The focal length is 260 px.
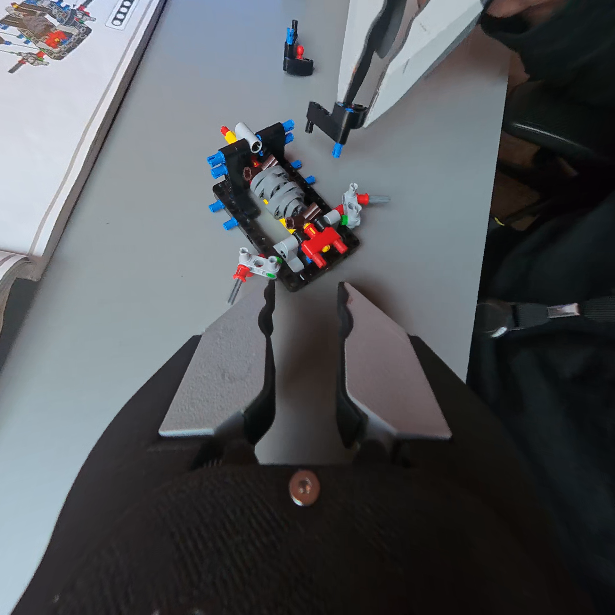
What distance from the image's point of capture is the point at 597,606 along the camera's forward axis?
15.9 centimetres

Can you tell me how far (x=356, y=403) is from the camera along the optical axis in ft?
0.23

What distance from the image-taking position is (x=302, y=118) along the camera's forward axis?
0.20m

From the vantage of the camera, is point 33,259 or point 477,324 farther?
point 477,324

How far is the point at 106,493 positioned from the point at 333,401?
112 mm

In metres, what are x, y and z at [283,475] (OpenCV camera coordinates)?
(-0.005, 0.034, 0.051)

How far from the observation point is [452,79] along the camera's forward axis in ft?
0.79

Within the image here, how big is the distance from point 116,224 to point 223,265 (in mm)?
70

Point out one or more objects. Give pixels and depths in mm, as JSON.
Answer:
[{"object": "small black sub-assembly", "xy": [296, 56], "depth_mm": 208}, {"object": "grey table", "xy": [133, 332], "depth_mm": 144}, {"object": "black angled beam", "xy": [332, 121], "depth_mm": 147}]

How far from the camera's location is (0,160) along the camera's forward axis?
0.16m

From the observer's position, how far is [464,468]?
0.06 m

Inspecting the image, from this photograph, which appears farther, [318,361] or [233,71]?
[233,71]

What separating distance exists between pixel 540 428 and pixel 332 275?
16.3 centimetres

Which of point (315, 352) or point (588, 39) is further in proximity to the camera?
point (588, 39)

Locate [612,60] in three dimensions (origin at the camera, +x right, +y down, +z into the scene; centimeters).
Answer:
(25.0, -20.2, 21.1)

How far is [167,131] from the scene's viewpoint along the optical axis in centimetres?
18.3

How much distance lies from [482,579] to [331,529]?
0.077 feet

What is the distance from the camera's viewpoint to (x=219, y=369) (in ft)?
0.26
